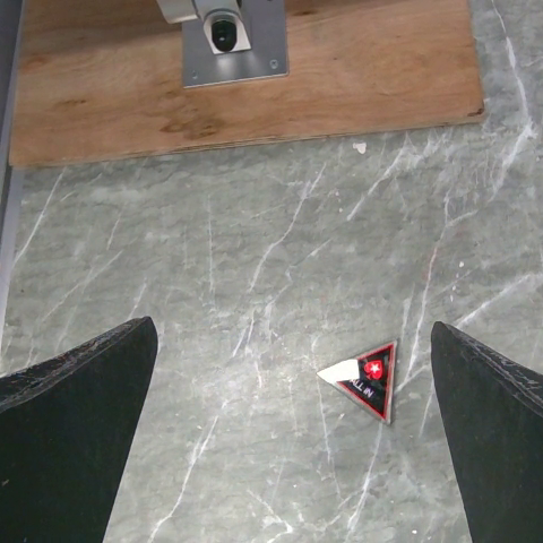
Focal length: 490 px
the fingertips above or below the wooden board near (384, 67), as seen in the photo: Below.
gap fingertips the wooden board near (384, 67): 36.3 centimeters.
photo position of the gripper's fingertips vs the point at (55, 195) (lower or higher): Lower.
